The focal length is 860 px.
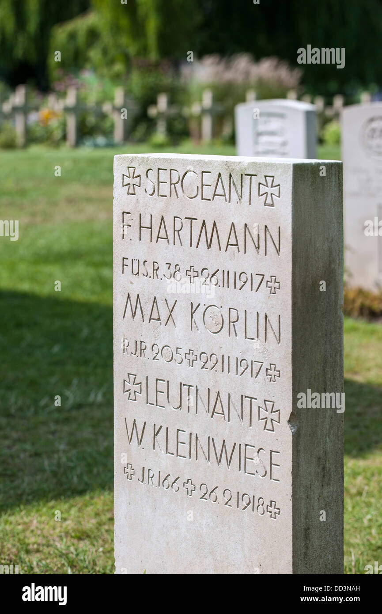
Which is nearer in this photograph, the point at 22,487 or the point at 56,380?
the point at 22,487

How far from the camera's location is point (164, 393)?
295 cm

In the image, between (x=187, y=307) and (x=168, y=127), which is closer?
(x=187, y=307)

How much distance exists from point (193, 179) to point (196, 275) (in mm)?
312

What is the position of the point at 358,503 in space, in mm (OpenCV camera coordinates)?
(809, 948, 4121)

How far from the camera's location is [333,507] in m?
2.80

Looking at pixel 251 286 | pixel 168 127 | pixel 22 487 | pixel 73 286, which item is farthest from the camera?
pixel 168 127

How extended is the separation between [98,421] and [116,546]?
2021mm

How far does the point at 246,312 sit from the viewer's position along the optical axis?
8.82ft

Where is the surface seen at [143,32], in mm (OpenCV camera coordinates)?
(-1142, -6635, 20672)

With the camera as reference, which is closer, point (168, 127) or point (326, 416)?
point (326, 416)

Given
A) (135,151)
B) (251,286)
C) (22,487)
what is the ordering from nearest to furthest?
(251,286) → (22,487) → (135,151)

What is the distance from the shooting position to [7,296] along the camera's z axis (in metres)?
8.21

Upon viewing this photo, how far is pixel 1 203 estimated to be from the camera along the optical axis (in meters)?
11.5

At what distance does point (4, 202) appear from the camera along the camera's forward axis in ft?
38.0

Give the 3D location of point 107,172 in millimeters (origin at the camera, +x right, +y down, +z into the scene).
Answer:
(-1300, -2077, 13250)

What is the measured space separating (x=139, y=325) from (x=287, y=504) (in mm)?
806

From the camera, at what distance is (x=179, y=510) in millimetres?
2992

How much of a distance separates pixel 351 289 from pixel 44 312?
9.71 feet

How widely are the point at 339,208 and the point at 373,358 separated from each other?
13.5 feet

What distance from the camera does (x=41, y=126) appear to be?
58.2 feet

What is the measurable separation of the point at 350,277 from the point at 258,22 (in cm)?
1812

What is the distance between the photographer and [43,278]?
8.80 metres
